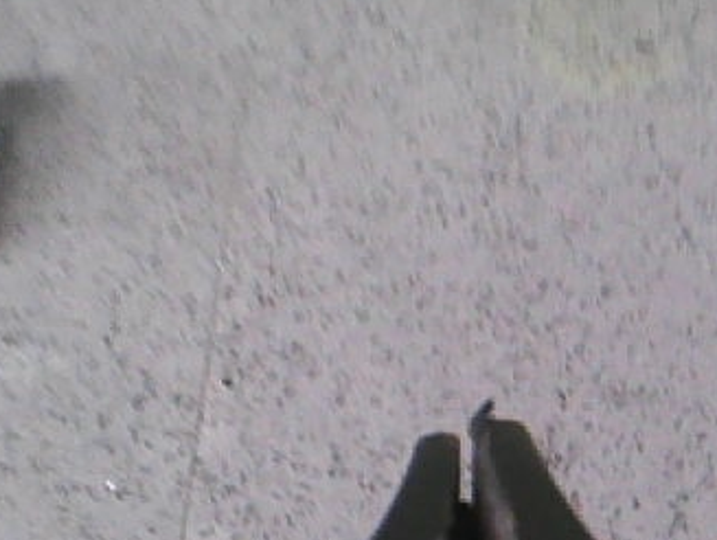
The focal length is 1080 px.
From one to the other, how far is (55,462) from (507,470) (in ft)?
0.627

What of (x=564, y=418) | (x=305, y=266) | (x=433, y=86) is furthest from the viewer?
(x=433, y=86)

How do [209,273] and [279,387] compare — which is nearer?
[279,387]

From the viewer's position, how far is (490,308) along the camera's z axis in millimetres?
268

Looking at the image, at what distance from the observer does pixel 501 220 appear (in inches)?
11.15

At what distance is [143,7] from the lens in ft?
1.228

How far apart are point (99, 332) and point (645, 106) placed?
0.160 meters

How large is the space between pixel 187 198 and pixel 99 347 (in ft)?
0.168

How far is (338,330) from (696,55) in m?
0.131

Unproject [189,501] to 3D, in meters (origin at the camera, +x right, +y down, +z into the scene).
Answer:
(-0.038, 0.053, 0.255)

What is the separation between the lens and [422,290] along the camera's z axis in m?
0.275

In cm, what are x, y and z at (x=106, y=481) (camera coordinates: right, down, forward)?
(-5.8, 4.9, 26.3)

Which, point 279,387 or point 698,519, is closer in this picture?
point 698,519

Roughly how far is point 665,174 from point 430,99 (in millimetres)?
75

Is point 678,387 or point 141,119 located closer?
point 678,387

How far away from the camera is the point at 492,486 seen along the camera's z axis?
9.8cm

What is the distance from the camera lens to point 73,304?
0.983 feet

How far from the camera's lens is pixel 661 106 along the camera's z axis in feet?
0.966

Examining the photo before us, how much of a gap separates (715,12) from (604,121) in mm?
55

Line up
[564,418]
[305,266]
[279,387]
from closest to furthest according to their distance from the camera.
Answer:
[564,418] < [279,387] < [305,266]

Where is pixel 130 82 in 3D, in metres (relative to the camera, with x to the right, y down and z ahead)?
(-0.073, -0.060, 0.352)

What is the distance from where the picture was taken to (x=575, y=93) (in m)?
0.305

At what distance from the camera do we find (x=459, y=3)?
1.116ft
